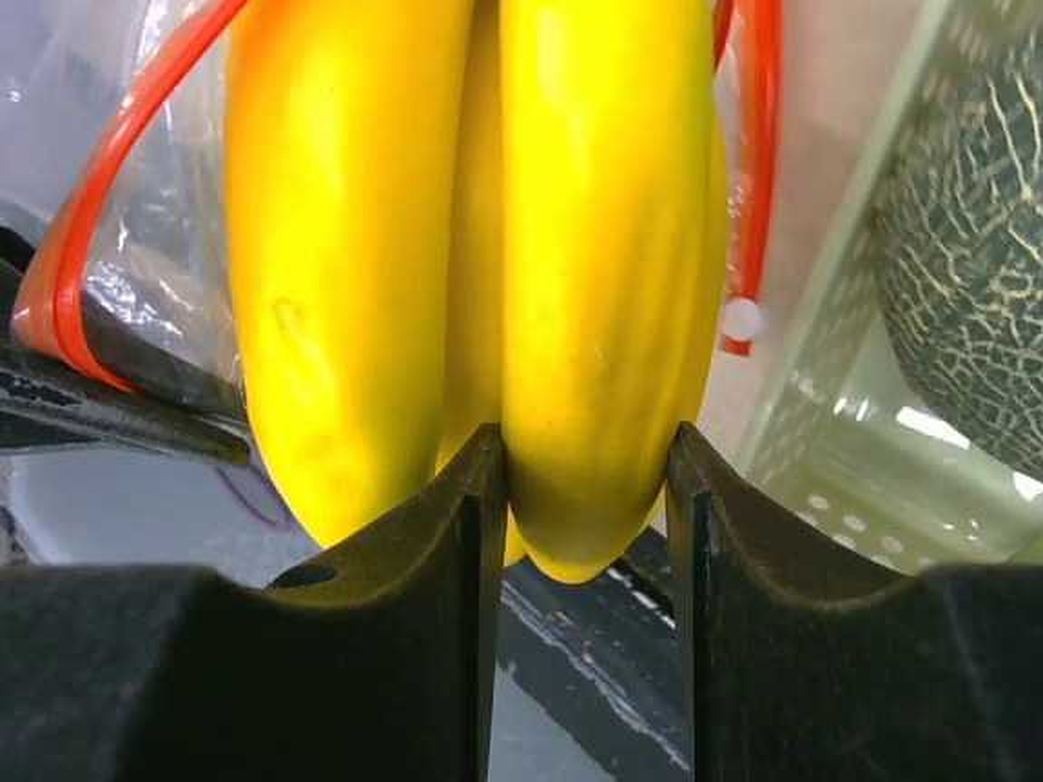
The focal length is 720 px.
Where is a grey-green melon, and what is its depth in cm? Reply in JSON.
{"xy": [1018, 229], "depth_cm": 13.7}
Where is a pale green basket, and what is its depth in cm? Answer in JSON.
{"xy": [844, 447], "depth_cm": 28.3}
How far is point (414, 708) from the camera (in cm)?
6.9
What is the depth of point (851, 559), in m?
0.077
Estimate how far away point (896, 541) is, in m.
0.266
